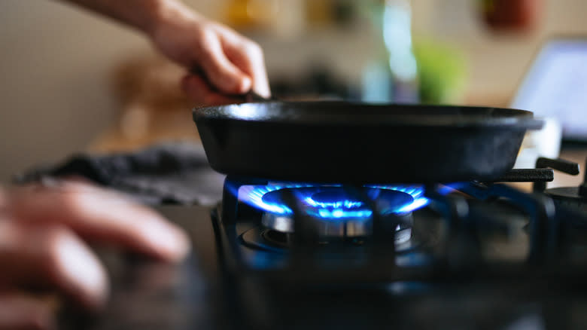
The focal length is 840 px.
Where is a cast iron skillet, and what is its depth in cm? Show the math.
Location: (362, 140)
Edge pixels: (202, 140), (536, 128)
Apparent size = √((536 - 202)² + (140 - 128)²) = 334 px
Physical size ≈ 22.6 cm
Depth = focal length × physical size / apparent size = 840 × 22.6 / 334 = 56.8 cm
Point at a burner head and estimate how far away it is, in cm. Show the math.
Location: (333, 206)
Edge pixels: (245, 201), (426, 203)
Apparent size = √((426 - 245)² + (203 - 201)²) = 181 px
Physical size ≈ 13.2 cm
Depth = focal length × physical size / apparent size = 840 × 13.2 / 181 = 61.3 cm
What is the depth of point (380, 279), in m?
0.529
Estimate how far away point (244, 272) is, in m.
0.537
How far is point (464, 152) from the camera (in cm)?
56.8
